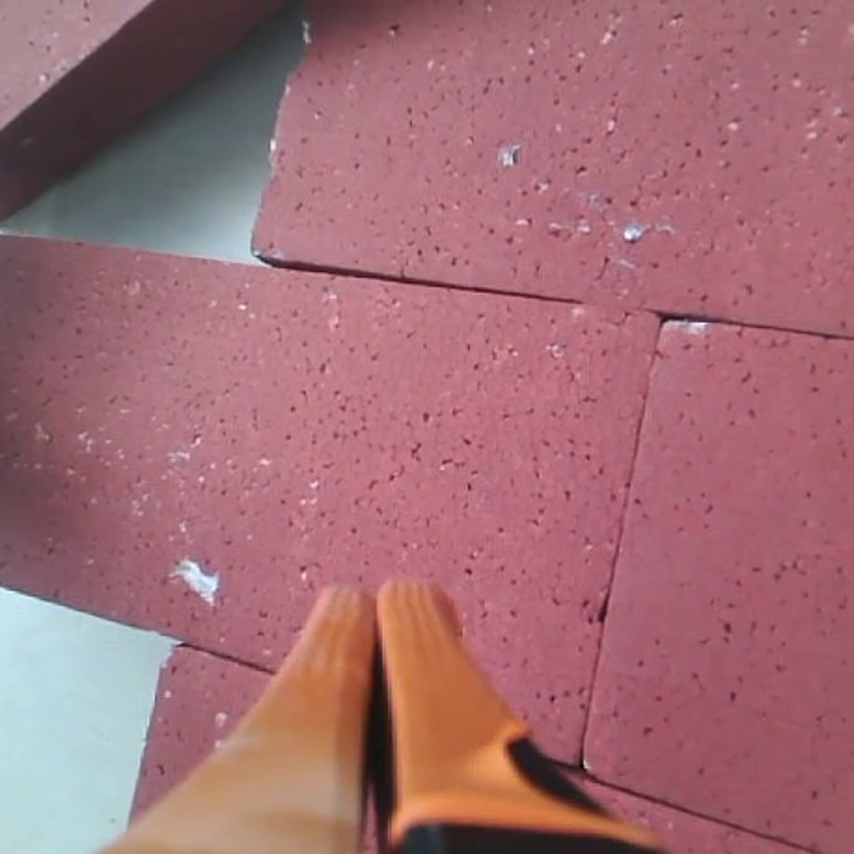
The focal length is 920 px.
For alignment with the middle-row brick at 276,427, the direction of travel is left.
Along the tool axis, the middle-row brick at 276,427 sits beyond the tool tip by 16 centimeters.
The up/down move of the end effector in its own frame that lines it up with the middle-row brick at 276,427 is 3 centimeters down.
